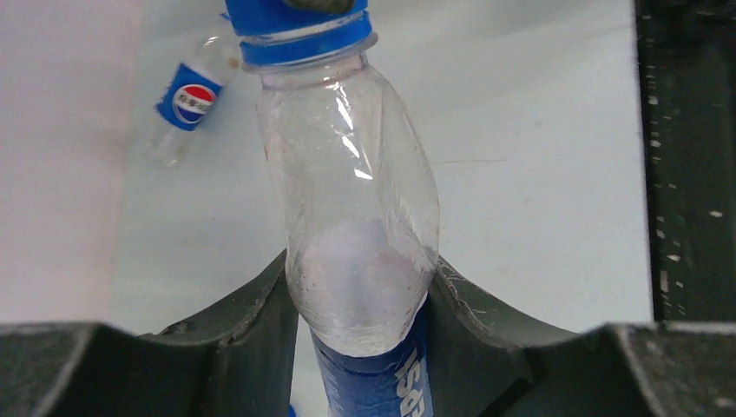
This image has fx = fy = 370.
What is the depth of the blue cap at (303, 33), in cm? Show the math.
Real size ~ 2.8 cm
Edges: (236, 33), (371, 33)
Size in pixels = 371 - 236 = 135 px
Distance from the camera = focal length * real size / size in pixels = 370 * 2.8 / 135 = 7.7 cm
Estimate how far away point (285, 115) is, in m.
0.082
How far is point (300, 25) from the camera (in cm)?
7.2
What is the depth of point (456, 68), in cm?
35.6
